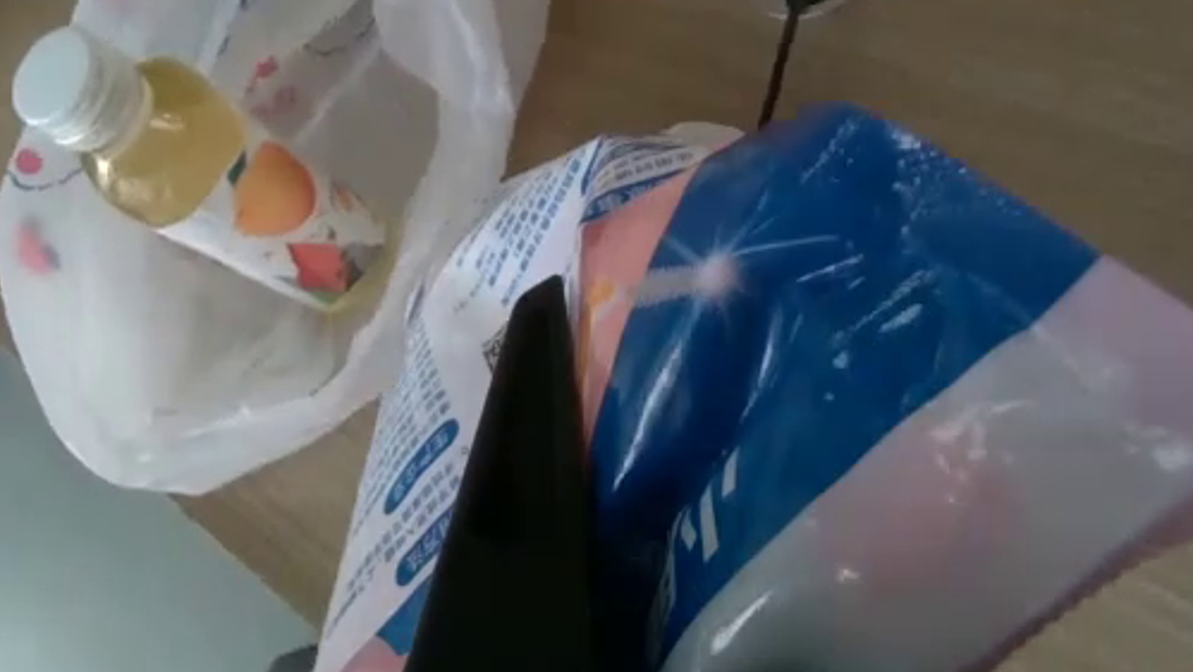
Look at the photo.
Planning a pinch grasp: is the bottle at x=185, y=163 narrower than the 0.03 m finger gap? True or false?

False

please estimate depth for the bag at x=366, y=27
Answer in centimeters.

43.1 cm from the camera.

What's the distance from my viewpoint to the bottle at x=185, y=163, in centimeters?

Approximately 29.7 cm.

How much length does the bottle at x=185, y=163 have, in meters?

Estimated 0.175 m.

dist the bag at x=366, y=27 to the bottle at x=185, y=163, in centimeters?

17.8 cm or so.

